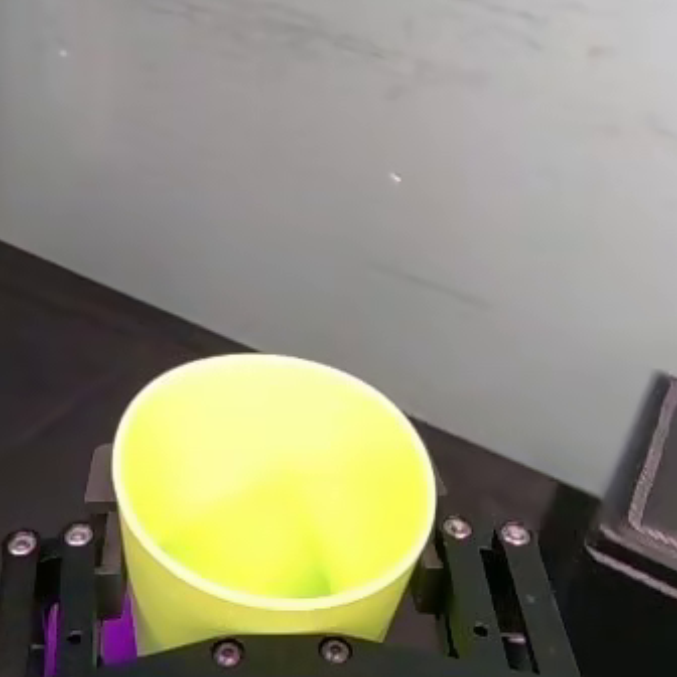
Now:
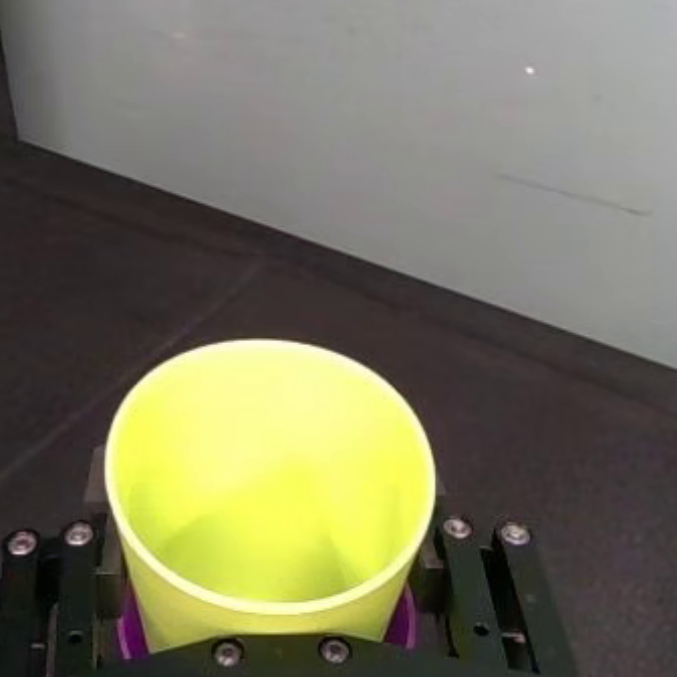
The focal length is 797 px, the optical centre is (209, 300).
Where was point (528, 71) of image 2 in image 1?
[393, 178]
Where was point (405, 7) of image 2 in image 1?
[293, 114]
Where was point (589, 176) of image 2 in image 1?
[442, 270]
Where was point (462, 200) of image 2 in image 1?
[338, 284]
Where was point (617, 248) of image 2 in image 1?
[466, 334]
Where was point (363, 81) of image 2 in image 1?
[256, 174]
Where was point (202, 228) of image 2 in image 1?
[99, 307]
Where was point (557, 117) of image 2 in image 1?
[416, 219]
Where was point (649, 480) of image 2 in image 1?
hidden
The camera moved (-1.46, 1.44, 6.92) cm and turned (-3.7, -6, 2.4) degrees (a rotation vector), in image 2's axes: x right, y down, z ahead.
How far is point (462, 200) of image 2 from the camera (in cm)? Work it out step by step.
In image 1: (338, 284)
Lens distortion: small
With the camera's turn undone = (338, 284) rotated by (3.7, 6, -2.4) degrees = (424, 224)
Shift in x = 424 - 462 = -38 px
Pixels from centre = 424 - 209 = 215 px
Depth = (focal length * move right - pixels from centre * move ahead) / shift = (797 * (-1.46) - 215 * 6.92) / (-38) = (-1163.62 - 1487.8) / (-38) = -2651.42 / (-38) = 69.8 cm
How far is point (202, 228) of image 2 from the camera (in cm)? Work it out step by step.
In image 1: (99, 307)
Lens distortion: small
With the camera's turn undone = (99, 307) rotated by (3.7, 6, -2.4) degrees = (182, 258)
Shift in y = 258 - 228 = 30 px
Pixels from centre = 258 - 300 = -42 px
Depth = (focal length * move down - pixels from centre * move ahead) / shift = (797 * 1.44 - (-42) * 6.92) / 30 = (1147.68 - (-290.64)) / 30 = 1438.32 / 30 = 47.9 cm
